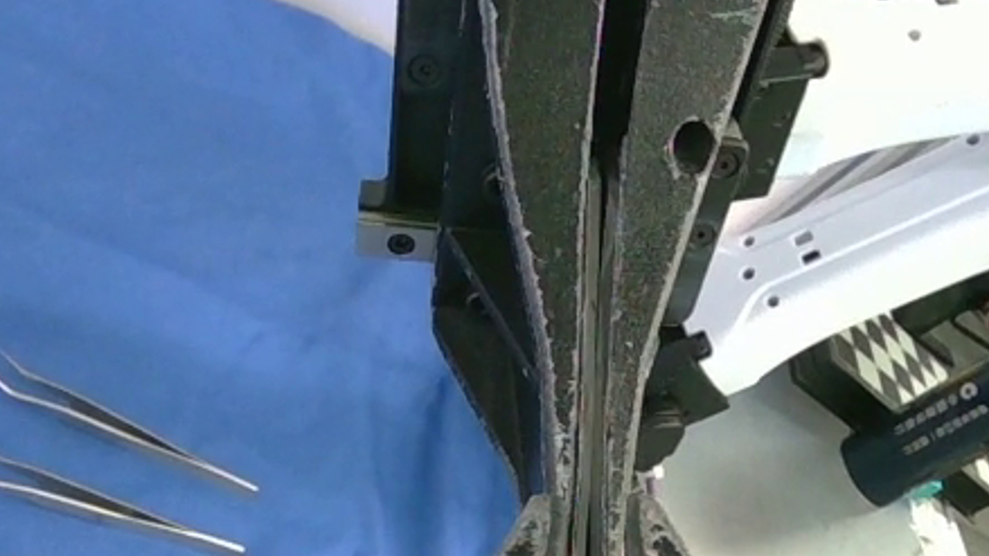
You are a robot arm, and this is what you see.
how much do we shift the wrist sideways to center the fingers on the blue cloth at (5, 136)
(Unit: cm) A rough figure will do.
Looks like 27 cm to the left.
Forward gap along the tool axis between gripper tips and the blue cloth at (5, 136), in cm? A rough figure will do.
About 28 cm along the axis.
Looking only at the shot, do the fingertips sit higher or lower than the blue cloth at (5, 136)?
In the shot, the fingertips appear lower than the blue cloth at (5, 136).
